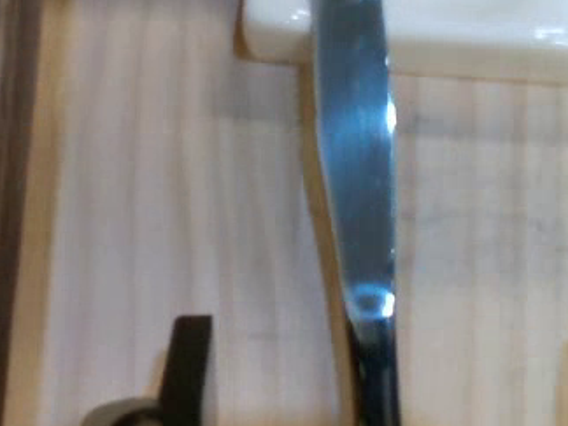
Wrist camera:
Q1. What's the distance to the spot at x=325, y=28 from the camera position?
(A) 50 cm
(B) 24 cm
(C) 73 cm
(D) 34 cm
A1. B

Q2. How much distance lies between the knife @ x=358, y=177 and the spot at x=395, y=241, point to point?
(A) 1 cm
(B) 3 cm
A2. B

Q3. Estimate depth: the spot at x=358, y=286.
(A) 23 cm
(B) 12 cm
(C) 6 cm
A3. A

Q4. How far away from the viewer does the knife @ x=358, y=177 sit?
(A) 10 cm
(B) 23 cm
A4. B

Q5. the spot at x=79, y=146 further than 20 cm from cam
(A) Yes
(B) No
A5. A

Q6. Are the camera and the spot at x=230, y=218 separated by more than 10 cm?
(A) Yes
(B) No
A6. A

